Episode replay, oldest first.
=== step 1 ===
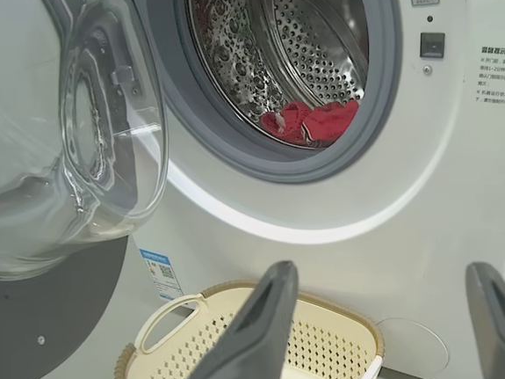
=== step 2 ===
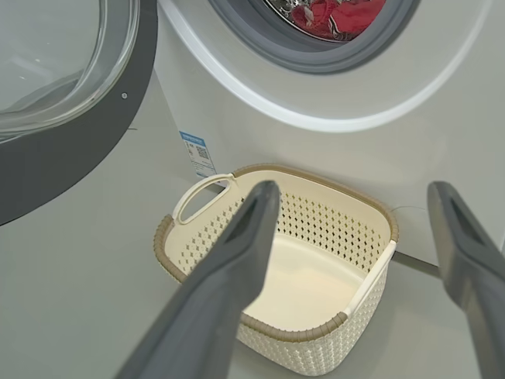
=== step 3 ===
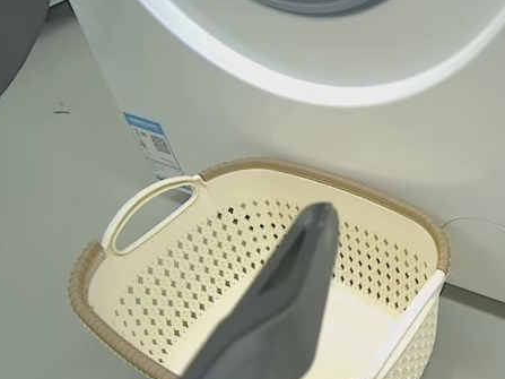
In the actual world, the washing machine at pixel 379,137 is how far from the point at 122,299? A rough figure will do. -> about 28 centimeters
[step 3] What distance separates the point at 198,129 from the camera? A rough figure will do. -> about 67 centimeters
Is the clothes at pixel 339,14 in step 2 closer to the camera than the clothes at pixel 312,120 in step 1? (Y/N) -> Y
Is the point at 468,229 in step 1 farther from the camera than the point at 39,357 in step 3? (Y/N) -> N
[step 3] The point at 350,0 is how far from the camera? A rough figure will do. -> about 45 centimeters
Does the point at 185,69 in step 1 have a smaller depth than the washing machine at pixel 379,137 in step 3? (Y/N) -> N
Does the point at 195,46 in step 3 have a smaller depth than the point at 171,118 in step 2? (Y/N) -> Y
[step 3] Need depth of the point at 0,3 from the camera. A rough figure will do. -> about 55 centimeters
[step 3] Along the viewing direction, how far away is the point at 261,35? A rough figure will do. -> about 54 centimeters
